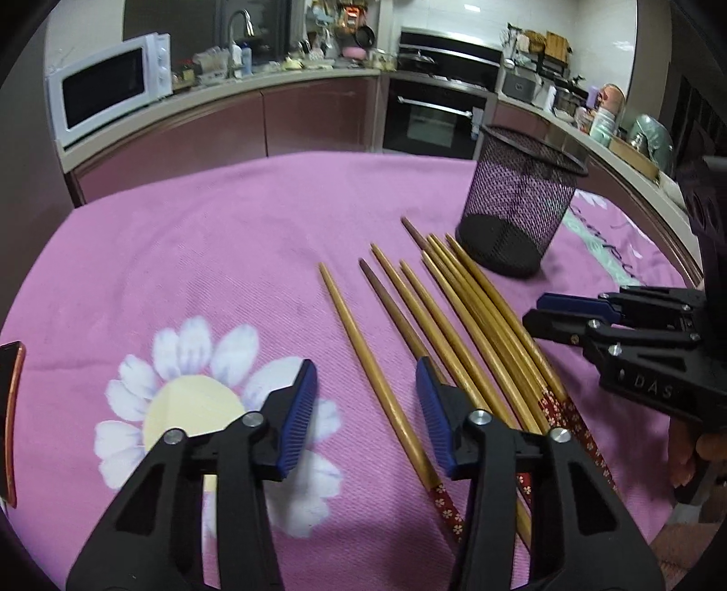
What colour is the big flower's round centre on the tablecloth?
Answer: Pale yellow
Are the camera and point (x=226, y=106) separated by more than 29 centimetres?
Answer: yes
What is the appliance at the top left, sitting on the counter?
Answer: A microwave oven
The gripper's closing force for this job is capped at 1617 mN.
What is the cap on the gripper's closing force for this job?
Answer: The gripper's closing force is capped at 1617 mN.
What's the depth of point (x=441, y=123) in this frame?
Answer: roughly 182 centimetres
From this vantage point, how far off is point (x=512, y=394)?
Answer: roughly 12 centimetres
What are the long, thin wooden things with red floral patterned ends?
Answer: Chopsticks
